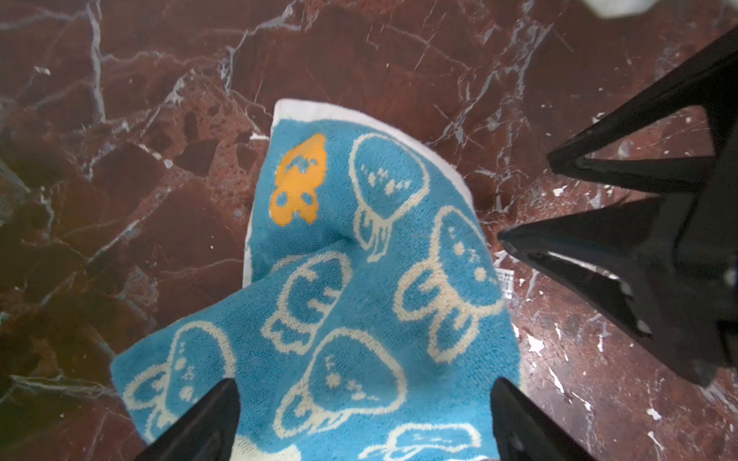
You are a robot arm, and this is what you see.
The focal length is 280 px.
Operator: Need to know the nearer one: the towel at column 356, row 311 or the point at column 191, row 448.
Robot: point at column 191, row 448
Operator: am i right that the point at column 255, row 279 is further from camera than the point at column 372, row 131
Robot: yes
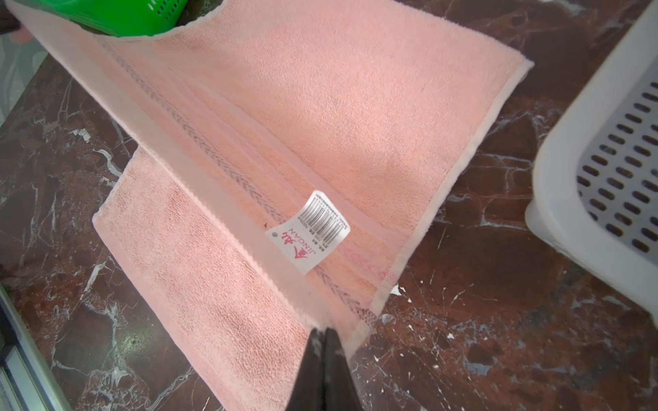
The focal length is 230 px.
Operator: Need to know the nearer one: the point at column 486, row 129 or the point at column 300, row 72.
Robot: point at column 486, row 129
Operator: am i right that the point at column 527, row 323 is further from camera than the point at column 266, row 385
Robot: no
